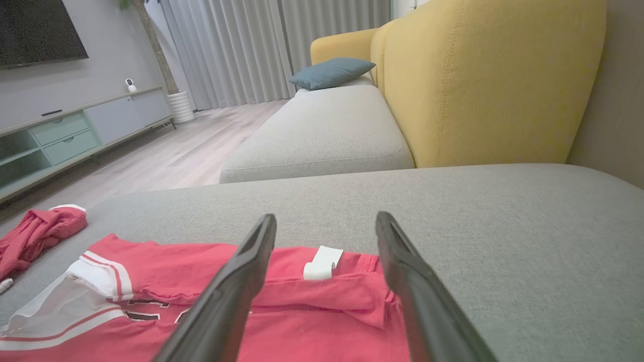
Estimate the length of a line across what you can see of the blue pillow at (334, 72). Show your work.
True size ≈ 53.2 cm
Edges: (295, 85), (369, 61)
Size in the image = √((369 - 295)² + (85 - 61)²) = 78 px
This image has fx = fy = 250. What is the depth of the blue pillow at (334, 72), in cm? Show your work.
Depth = focal length × true size / size in the image = 250 × 53.2 / 78 = 170.5 cm
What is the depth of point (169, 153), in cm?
215.4
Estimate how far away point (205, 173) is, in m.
1.62
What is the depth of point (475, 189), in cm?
36.9
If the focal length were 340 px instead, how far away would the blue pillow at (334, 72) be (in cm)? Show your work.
Depth = focal length × true size / size in the image = 340 × 53.2 / 78 = 231.9 cm
